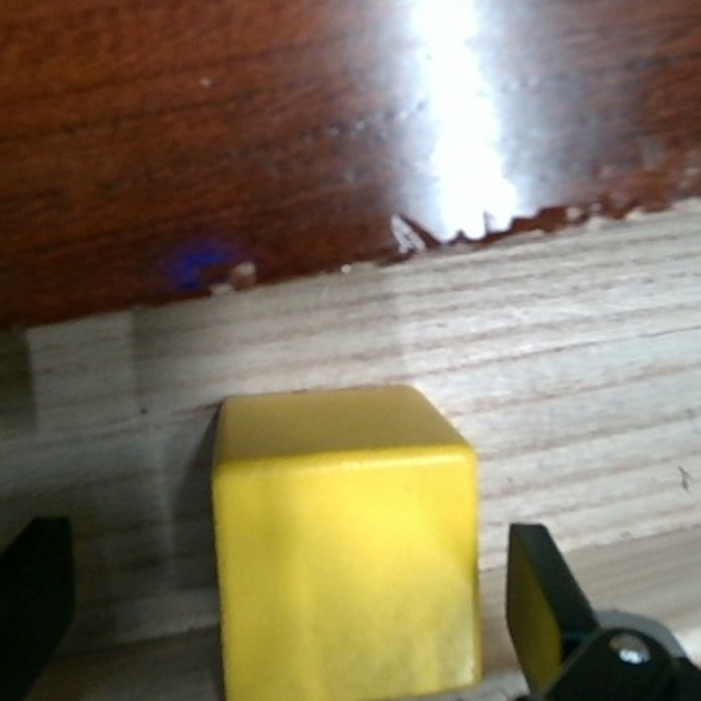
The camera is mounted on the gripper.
Q: Is the block at x=347, y=487 left or right of the gripper, and by how much?
A: Right: 11 millimeters
Q: To line the tool tip up with the block at x=347, y=487, do you move up or down in the image?
A: Up
